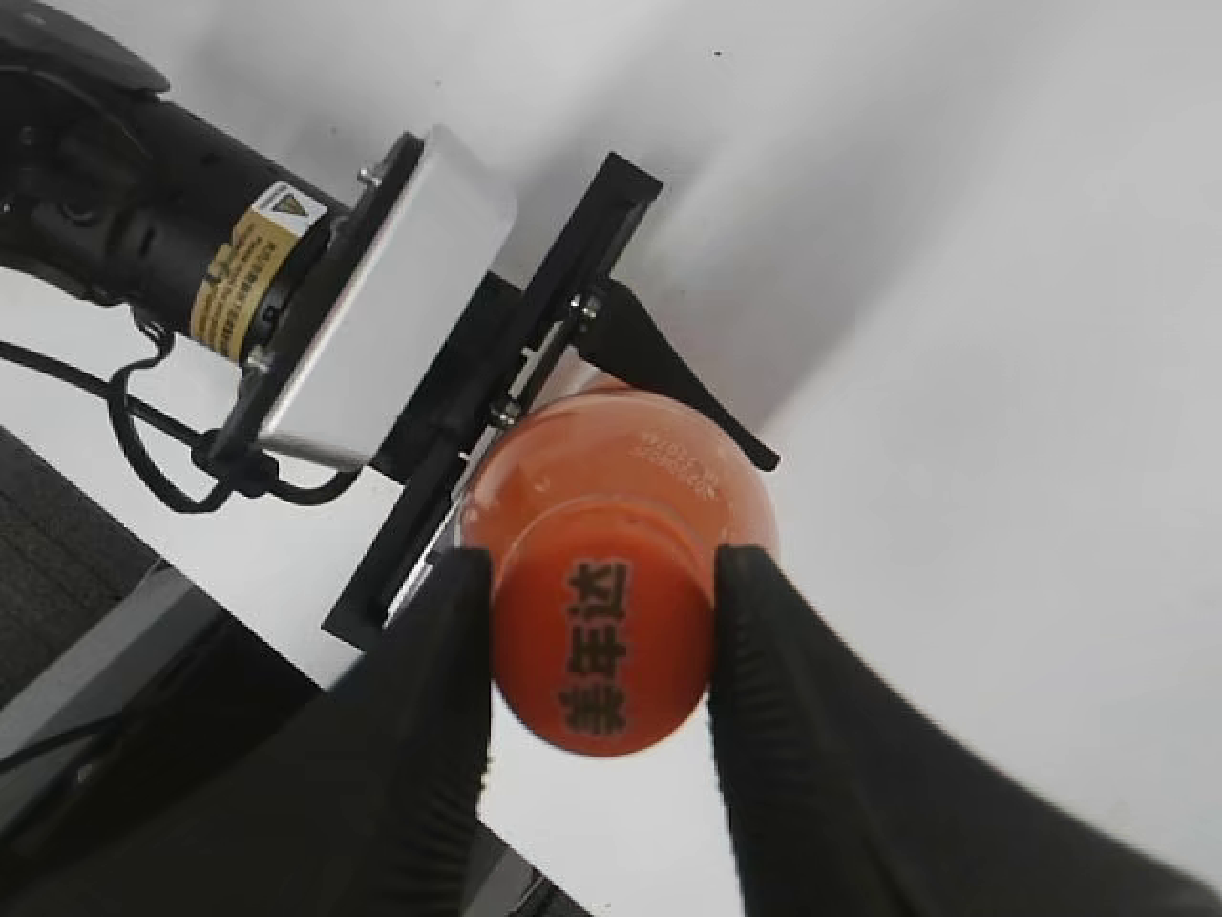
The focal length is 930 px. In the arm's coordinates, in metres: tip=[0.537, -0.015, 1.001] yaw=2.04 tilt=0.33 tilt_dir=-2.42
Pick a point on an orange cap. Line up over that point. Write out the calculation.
Orange cap: pixel (600, 602)
Spot straight below the gripper: (606, 620)
Error right in the image ≈ 0.000 m
Error up in the image ≈ 0.005 m
Image right, in the arm's axes = (cos(yaw), sin(yaw)) = (cos(2.04), sin(2.04)) = (-0.452, 0.892)
Image up, in the arm's axes = (-sin(yaw), cos(yaw)) = (-0.892, -0.452)
Move = error right · image right + error up · image up = 0.000 · (-0.452, 0.892) + 0.005 · (-0.892, -0.452) = (-0.004, -0.002) m
Goal = tip + move = (0.537, -0.015) + (-0.004, -0.002) = (0.533, -0.017) m
Length of the move = √((-0.004)² + (-0.002)²) = 0.004 m
Lined up before moving (within 0.02 m)? 0.004 < 0.02, so yes
